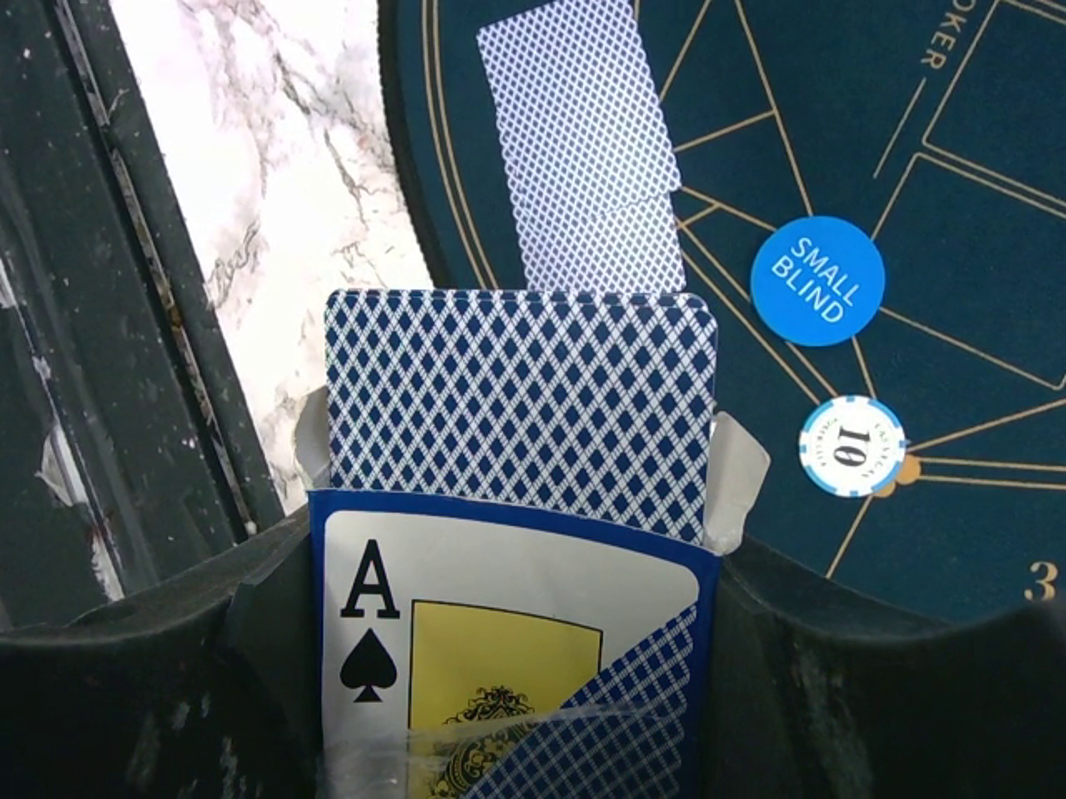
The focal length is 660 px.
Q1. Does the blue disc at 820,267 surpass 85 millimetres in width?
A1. Nope.

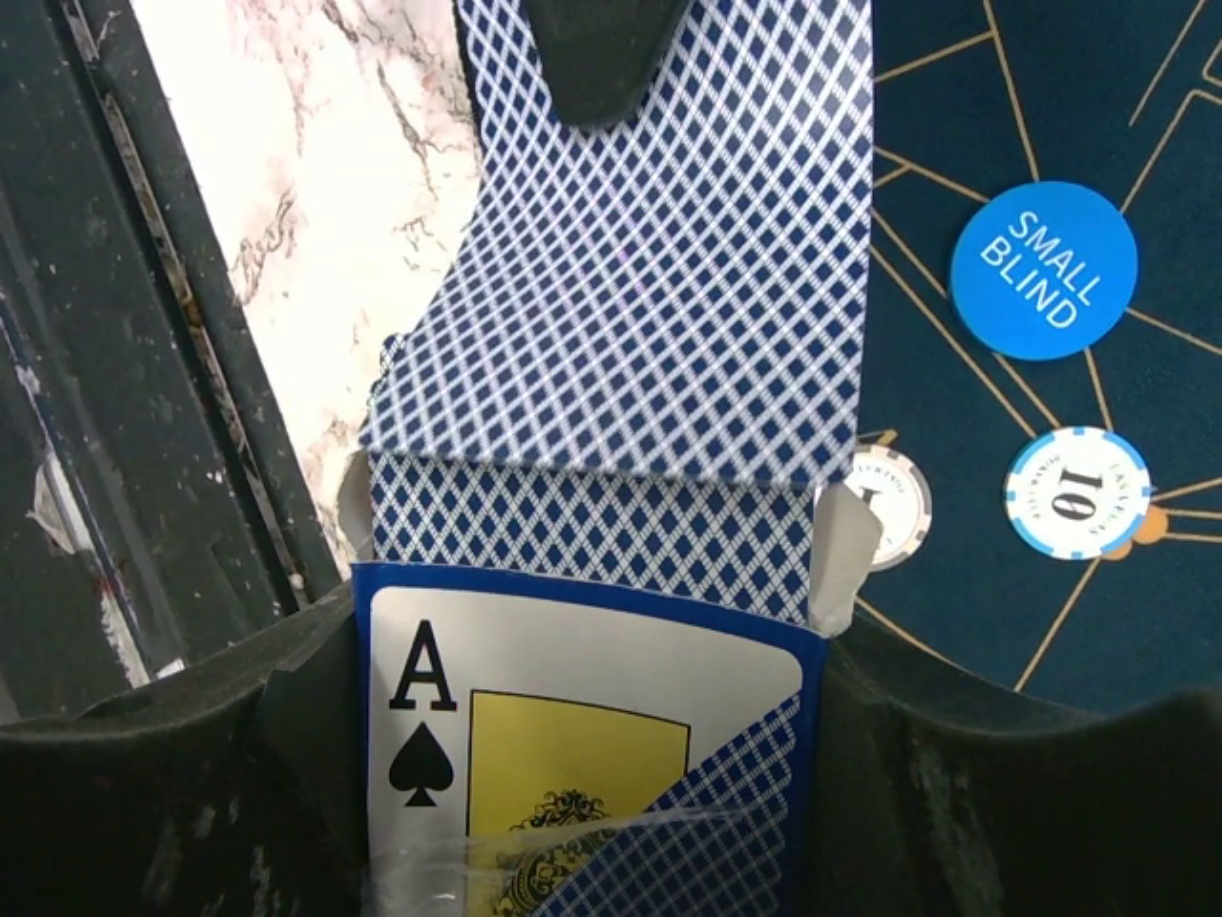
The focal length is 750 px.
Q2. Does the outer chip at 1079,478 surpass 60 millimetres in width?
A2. Nope.

